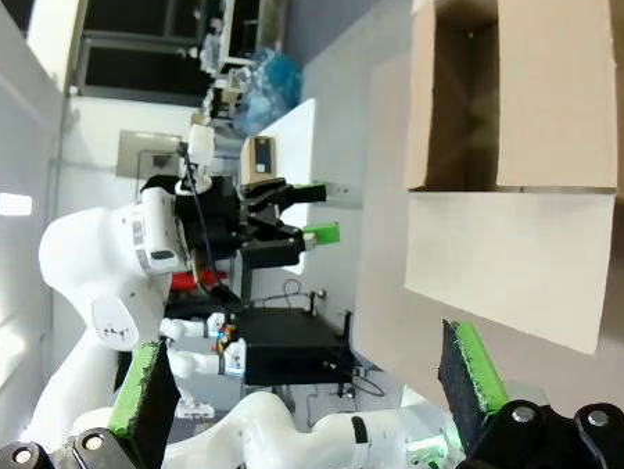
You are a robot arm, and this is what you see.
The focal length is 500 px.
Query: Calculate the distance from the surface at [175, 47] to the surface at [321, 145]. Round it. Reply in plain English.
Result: roughly 2.9 m
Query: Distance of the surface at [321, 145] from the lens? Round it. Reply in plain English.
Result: That's 3.6 m.
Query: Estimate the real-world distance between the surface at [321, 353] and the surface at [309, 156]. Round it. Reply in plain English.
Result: Best guess: 1.5 m.
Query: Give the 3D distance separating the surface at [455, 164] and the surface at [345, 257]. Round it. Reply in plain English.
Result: Estimated: 2.4 m.
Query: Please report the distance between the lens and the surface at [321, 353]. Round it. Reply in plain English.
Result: The camera is 2.8 m from the surface at [321, 353].
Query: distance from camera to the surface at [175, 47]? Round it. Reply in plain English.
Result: 5.5 m, roughly.
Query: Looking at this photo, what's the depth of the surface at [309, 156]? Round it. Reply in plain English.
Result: Around 1.6 m.
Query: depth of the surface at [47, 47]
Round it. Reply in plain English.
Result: It's about 4.7 m away.
